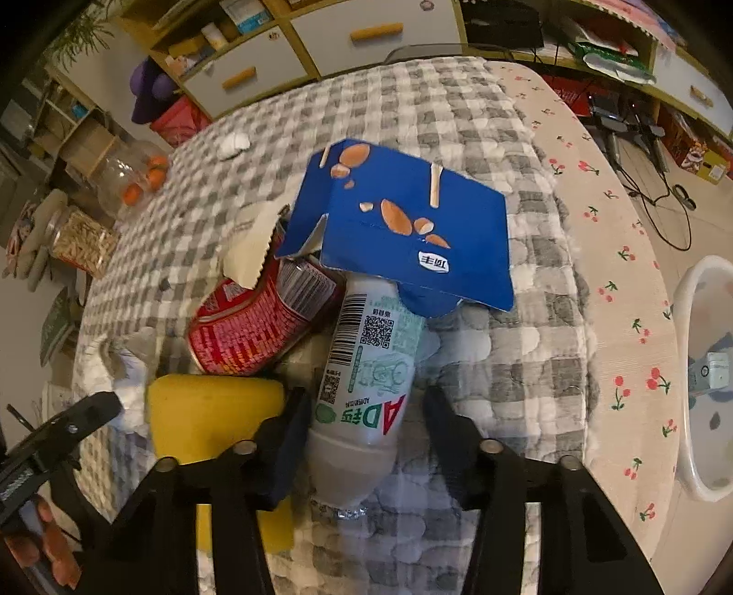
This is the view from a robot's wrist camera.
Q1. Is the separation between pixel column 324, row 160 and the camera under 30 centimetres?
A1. yep

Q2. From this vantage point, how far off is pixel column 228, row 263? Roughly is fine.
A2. I'd estimate 13 centimetres.

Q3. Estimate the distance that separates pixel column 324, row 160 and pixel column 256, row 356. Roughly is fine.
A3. It comes to 10 centimetres.

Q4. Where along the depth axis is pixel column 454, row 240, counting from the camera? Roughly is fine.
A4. That's 11 centimetres.

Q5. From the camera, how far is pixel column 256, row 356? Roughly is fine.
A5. Around 12 centimetres.

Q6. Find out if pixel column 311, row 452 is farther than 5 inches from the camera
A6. nope

